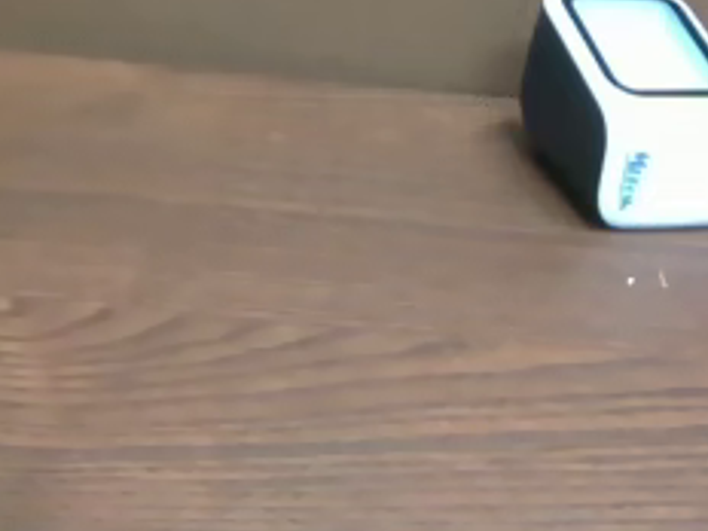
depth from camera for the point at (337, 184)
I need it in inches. ~20.1 inches
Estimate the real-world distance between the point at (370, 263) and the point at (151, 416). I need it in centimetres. ~14.1 centimetres
